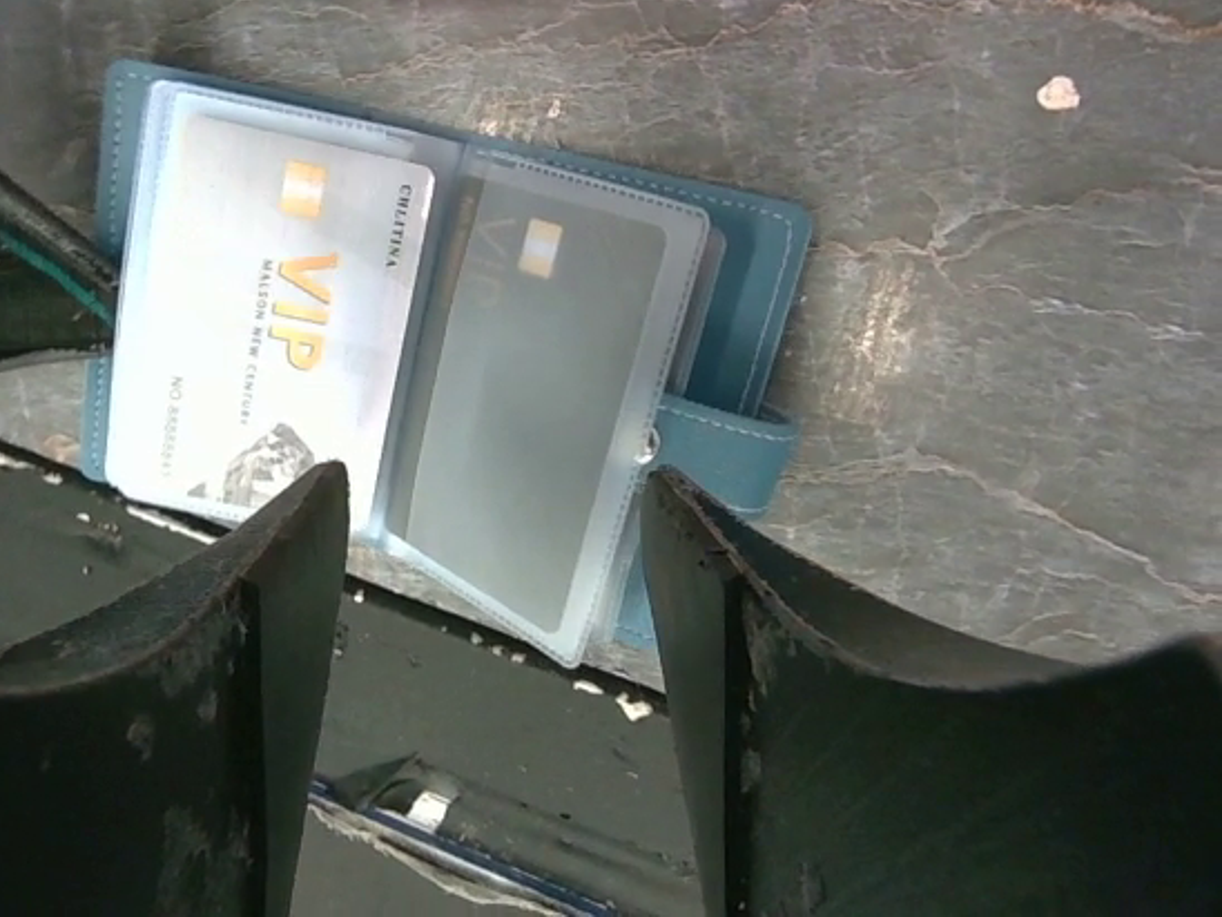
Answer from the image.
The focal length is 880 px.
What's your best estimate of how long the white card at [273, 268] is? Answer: 3.6 inches
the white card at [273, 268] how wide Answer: 2.5 inches
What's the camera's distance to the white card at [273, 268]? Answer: 7.5 inches
